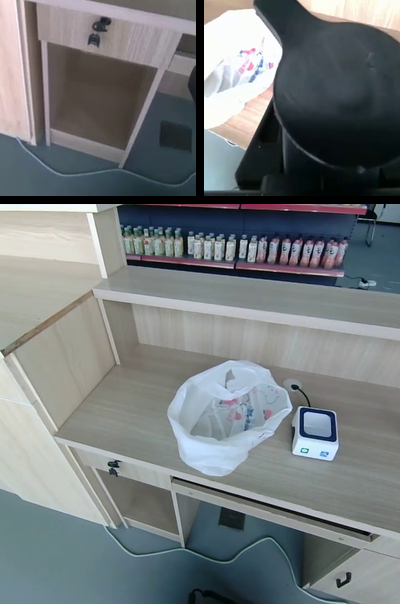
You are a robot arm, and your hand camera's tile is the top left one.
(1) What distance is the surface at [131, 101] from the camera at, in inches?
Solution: The surface at [131, 101] sits about 45.4 in away.
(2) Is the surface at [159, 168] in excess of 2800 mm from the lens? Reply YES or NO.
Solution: NO
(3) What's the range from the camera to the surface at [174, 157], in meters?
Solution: Approximately 1.197 m.
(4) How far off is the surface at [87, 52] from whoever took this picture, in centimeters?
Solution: Depth: 124.9 cm.
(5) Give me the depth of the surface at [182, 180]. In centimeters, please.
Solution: I'd say 115.4 cm.
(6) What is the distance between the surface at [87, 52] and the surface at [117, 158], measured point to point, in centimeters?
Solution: Close to 42.3 cm.
